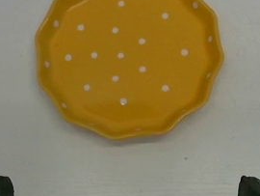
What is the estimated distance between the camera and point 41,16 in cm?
44.0

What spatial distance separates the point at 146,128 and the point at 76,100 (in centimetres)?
7.8

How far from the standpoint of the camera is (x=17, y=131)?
39.5 centimetres

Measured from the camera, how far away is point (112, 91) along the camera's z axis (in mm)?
393

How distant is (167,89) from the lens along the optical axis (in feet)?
1.28

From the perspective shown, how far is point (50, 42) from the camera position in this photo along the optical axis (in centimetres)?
41.6

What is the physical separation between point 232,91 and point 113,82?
4.89 inches

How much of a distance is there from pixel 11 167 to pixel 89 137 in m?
0.09

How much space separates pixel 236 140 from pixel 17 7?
286 millimetres

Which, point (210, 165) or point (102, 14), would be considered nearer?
point (210, 165)

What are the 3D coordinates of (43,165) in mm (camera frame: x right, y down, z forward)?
(-88, 69, 381)

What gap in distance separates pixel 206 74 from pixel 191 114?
0.04 m

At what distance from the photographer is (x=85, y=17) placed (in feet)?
1.39

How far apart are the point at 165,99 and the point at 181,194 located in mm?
98

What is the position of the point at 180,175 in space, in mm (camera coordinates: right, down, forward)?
(50, 77, 369)

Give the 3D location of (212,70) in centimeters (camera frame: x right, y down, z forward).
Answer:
(8.4, -2.7, 38.8)

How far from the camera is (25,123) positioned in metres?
0.40

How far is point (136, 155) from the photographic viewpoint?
37.9 centimetres

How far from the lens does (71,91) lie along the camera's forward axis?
0.40 metres

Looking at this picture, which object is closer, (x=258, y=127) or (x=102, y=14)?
(x=258, y=127)
